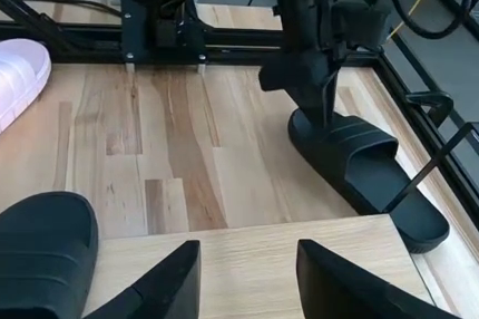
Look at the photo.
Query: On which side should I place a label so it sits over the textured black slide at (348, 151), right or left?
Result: Right
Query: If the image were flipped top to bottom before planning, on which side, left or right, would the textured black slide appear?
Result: Right
